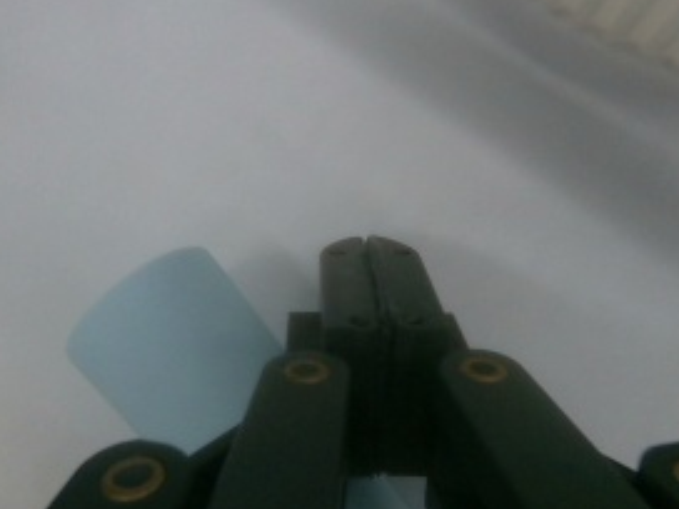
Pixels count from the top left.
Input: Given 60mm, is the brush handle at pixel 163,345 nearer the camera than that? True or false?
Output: False
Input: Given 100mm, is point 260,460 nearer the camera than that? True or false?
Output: True
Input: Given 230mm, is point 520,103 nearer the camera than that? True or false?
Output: True
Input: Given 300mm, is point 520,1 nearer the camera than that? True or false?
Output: True
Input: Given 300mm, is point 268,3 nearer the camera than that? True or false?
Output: True
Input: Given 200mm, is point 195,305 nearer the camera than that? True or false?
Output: True
